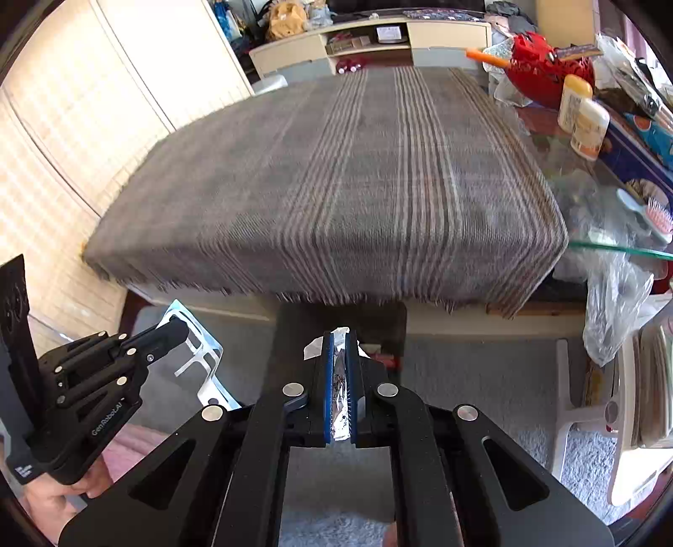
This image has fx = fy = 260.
Camera distance of pixel x=457, y=325?
48.4 cm.
Is it more than 200 cm from the camera to pixel x=122, y=301? (yes/no)
No.
Depth to pixel x=150, y=391, please.
63.7 cm.
What is the depth value of pixel x=448, y=175?
23.4 cm.
Is pixel x=388, y=66 at a shallower depth than pixel x=382, y=391? (yes/no)
No.
Pixel x=353, y=153 is less than 20 cm from camera, true? (yes/no)
No.
Pixel x=122, y=301 is how far from pixel x=388, y=66?
192.8 cm.
